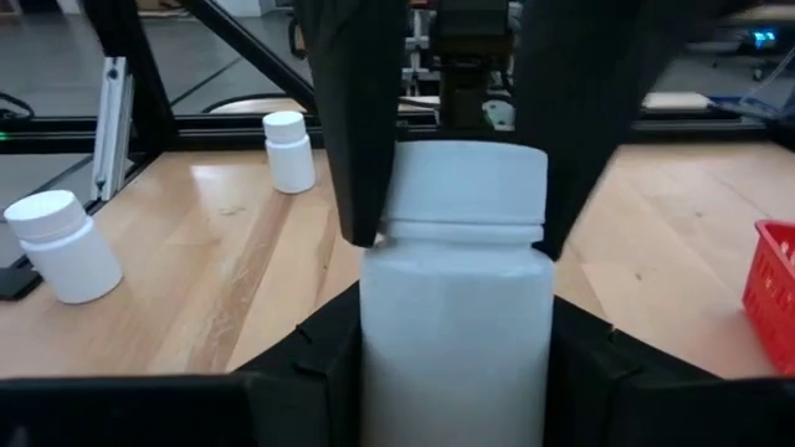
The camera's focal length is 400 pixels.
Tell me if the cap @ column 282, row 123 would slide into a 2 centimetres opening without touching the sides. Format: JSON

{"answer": false}

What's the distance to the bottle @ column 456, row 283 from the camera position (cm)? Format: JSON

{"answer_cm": 7}

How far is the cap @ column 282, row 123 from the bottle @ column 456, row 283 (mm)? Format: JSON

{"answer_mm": 325}

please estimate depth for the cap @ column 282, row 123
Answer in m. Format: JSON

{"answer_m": 0.36}

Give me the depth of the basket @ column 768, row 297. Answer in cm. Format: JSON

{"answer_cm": 23}

